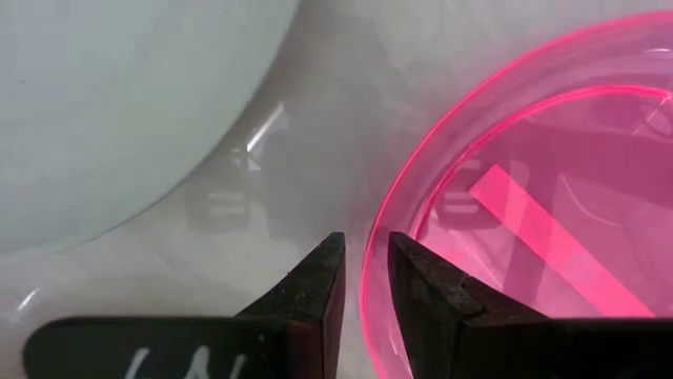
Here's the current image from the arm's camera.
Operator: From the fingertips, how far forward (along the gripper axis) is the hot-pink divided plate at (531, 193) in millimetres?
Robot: 19 millimetres.
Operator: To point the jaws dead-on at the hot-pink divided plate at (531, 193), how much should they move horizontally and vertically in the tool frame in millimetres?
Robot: Right by 60 millimetres, then up by 13 millimetres.
